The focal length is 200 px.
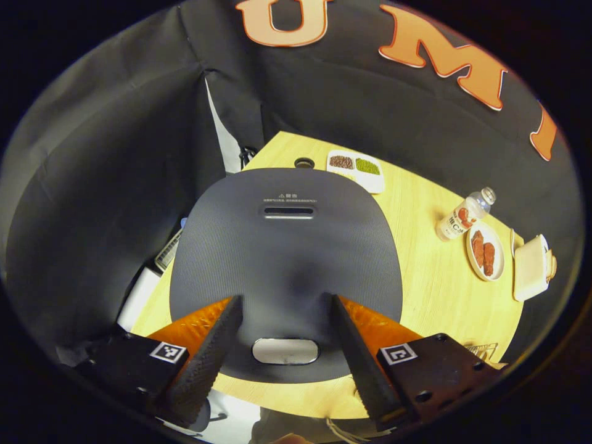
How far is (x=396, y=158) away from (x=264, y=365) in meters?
0.652

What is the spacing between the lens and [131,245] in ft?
2.097

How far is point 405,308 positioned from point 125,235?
944mm

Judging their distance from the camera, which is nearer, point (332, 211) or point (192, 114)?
point (332, 211)

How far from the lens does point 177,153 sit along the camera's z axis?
26.93 inches

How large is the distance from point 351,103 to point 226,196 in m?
0.511

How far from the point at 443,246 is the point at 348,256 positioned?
15.13 inches

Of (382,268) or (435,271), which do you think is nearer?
(382,268)

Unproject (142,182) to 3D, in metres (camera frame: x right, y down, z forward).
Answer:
(-0.578, -0.174, 0.571)

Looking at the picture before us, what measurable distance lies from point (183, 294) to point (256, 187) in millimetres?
144

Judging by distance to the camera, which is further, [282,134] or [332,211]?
[282,134]

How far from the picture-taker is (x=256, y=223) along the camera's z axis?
184 mm

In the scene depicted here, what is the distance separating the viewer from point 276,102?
0.611m

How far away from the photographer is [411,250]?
37.4 centimetres

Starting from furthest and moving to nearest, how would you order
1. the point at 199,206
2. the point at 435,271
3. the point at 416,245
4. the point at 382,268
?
the point at 416,245 → the point at 435,271 → the point at 199,206 → the point at 382,268

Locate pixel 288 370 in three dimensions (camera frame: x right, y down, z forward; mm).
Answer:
(-3, 136, 117)

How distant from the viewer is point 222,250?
0.168 metres

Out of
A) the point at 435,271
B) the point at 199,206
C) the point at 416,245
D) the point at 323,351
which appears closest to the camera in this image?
the point at 323,351

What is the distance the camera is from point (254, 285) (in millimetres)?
153

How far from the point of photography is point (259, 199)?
19.9 centimetres

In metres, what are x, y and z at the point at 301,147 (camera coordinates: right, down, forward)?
(0.022, -0.273, 0.597)

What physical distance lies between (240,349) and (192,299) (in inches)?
2.52

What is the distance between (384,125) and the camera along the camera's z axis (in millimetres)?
466
